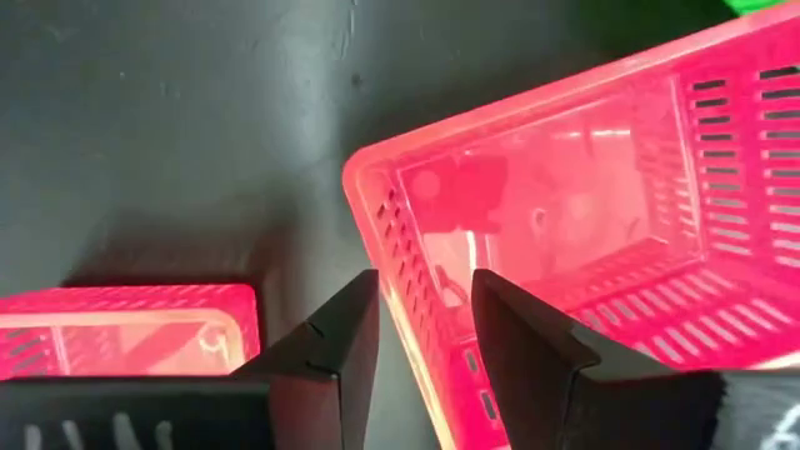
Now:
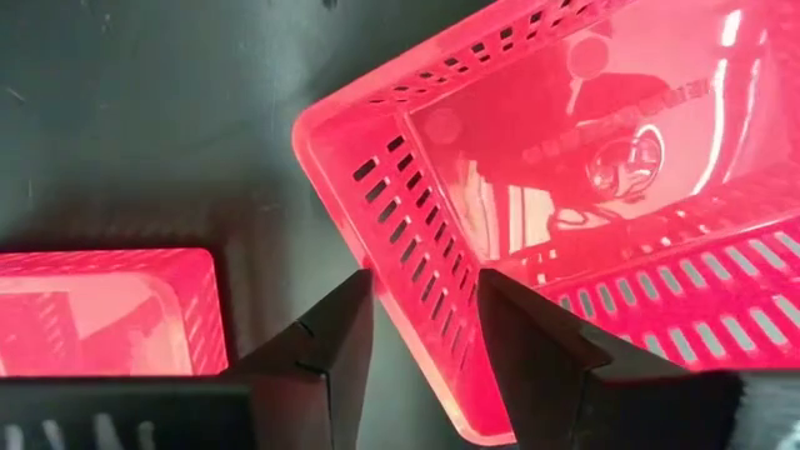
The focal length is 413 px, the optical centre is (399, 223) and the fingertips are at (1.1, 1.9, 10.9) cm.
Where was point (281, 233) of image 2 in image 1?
[310, 271]
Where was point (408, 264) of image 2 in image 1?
[409, 298]
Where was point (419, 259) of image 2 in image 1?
[413, 296]
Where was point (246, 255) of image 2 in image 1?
[280, 291]
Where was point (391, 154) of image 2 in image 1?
[391, 202]
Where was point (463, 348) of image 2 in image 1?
[452, 361]
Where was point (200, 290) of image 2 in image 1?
[247, 322]
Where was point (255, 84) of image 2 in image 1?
[292, 147]
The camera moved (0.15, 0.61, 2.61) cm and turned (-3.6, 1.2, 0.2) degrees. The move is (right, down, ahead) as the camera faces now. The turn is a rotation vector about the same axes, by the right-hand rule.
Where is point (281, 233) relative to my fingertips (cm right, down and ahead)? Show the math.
In image 1: (310, 271)
Lens distortion: small
With the camera's turn undone = (310, 271) rotated by (3.6, -1.2, -0.2) degrees = (302, 245)
Shift in x = 302 - 281 = 21 px
Pixels from centre = 302 - 399 = -97 px
Depth = (focal length × move right - pixels from centre × move ahead) / shift = (413 × 0.15 - (-97) × 2.61) / 21 = (61.95 - (-253.17)) / 21 = 315.12 / 21 = 15.0 cm
Right of the camera = (x - centre x) × depth / focal length = (281 - 399) × 15.0 / 413 = -4.3 cm
Down from the camera = (y - centre y) × depth / focal length = (233 - 223) × 15.0 / 413 = 0.4 cm
From the fingertips = (right, down, depth) - fingertips = (-4.3, 0.4, 15.0) - (1.1, 1.9, 10.9) = (-5.4, -1.5, 4.1) cm
Between the fingers? no
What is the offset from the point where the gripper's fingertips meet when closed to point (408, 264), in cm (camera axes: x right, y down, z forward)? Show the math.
In image 1: (409, 298)
Lens distortion: small
With the camera's turn undone = (409, 298) rotated by (3.6, -1.2, -0.2) degrees = (401, 271)
Shift in x = 401 - 408 = -7 px, too small to triangulate
Estimated depth ≈ 12.3 cm
Right of the camera = (x - centre x) × depth / focal length = (408 - 399) × 12.3 / 413 = 0.3 cm
Down from the camera = (y - centre y) × depth / focal length = (264 - 223) × 12.3 / 413 = 1.2 cm
From the fingertips = (right, down, depth) - fingertips = (0.3, 1.2, 12.3) - (1.1, 1.9, 10.9) = (-0.8, -0.7, 1.4) cm
Between the fingers? no
